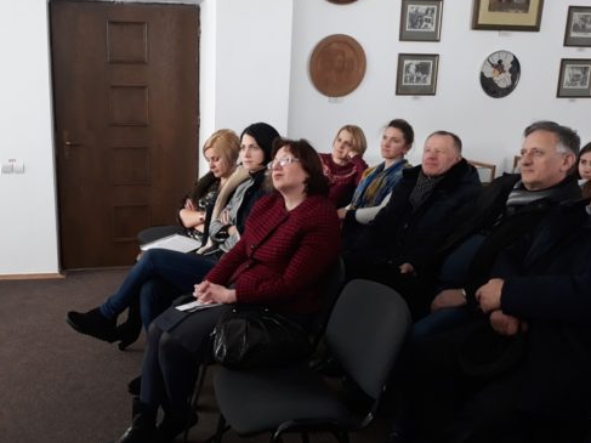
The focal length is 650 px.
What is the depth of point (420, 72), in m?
5.456
